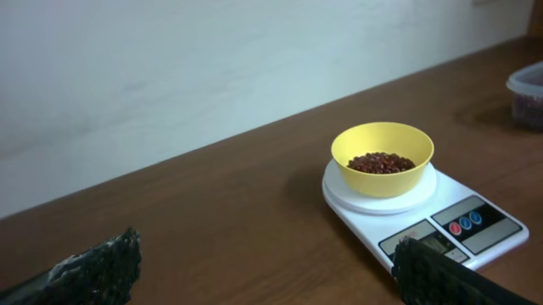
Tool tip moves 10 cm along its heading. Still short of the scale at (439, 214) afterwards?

yes

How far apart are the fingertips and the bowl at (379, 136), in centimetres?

34.2 cm

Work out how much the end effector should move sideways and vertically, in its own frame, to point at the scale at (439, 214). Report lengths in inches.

7.6 in to the right, then 5.1 in down

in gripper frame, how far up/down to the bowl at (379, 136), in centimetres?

8.0 cm down

